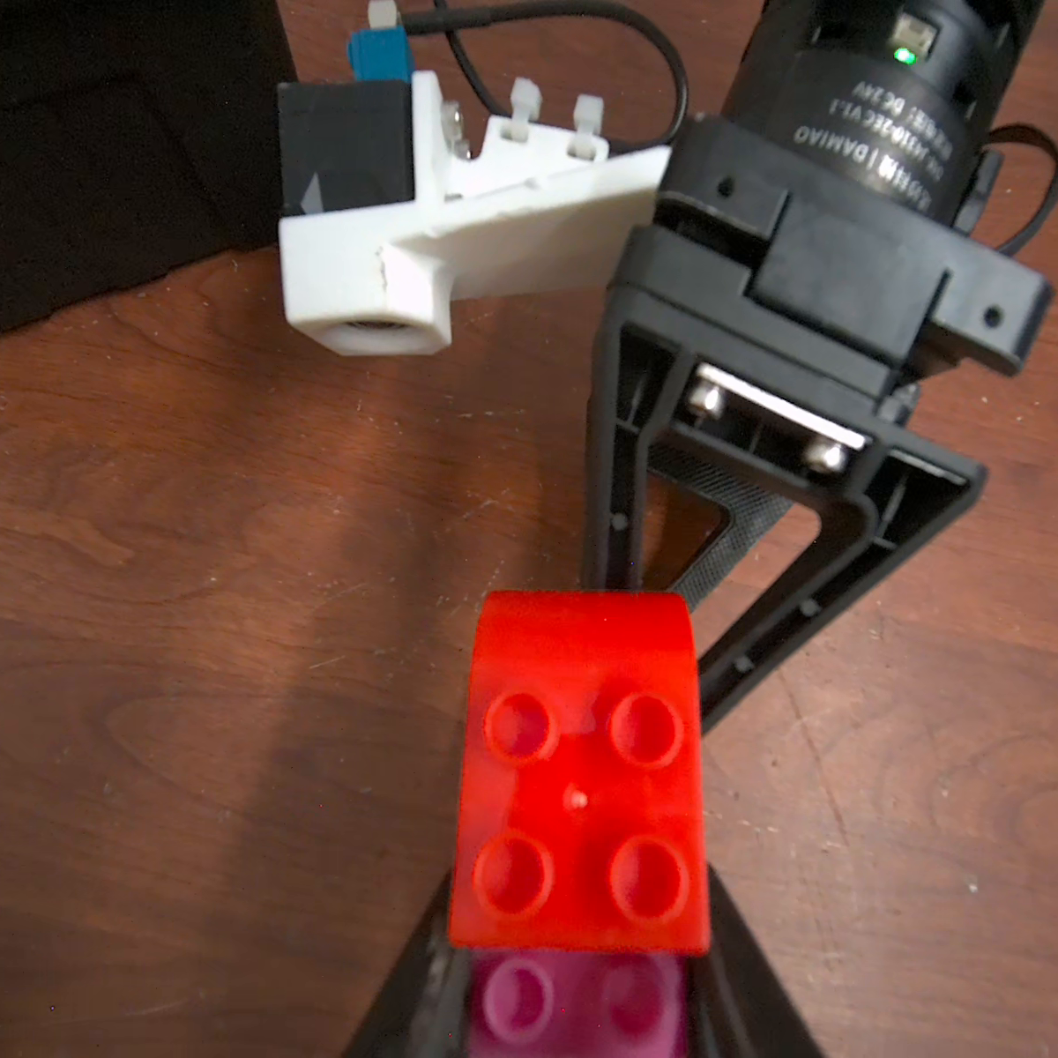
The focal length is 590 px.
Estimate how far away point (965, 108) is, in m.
0.114
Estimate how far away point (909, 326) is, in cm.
9.6
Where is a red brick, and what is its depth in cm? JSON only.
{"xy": [581, 779], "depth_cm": 7.2}
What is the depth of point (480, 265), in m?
0.126
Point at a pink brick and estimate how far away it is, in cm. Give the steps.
Location: (577, 1009)
Edge pixels: (471, 1003), (686, 1003)
Size in pixels = 686 - 471 = 215 px
Physical size: about 2.5 cm
Distance from the camera = focal length * physical size / size in pixels = 590 * 2.5 / 215 = 6.9 cm
